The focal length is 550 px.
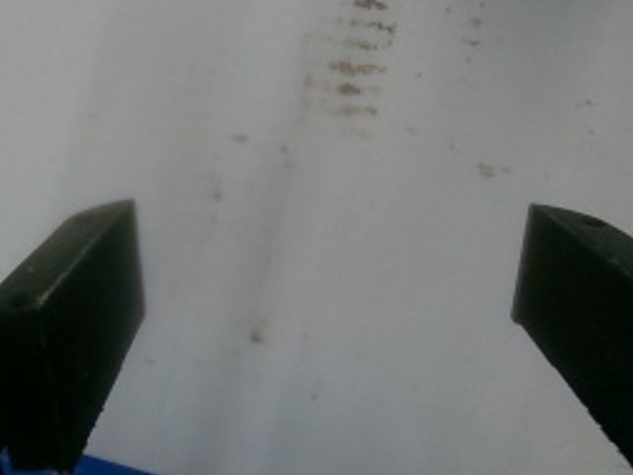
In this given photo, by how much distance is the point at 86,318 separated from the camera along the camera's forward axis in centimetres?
7.5

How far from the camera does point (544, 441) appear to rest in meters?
0.29

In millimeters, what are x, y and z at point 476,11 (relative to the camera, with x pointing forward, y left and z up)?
(276, -80, 114)

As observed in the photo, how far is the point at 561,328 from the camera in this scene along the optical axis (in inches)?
3.77

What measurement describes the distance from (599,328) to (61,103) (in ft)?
0.89

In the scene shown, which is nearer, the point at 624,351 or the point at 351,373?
the point at 624,351

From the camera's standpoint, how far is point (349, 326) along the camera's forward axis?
0.924 feet

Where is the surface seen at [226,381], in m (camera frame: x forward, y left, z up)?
(0.282, 0.047, -0.075)

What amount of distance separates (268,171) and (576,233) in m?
0.20

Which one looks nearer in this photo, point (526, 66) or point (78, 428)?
point (78, 428)

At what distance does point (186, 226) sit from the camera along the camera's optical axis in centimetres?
27.8

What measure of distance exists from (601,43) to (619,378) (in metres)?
0.25

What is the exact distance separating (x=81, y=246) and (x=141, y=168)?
211 millimetres

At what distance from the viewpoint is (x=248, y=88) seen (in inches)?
10.86

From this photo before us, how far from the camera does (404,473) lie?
0.29m

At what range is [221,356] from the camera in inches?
11.08

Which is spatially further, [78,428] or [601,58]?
[601,58]

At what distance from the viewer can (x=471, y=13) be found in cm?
27.6

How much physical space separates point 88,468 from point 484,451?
20.3cm

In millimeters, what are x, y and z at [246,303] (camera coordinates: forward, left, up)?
(281, 37, -34)

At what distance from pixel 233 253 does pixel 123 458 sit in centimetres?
12.4
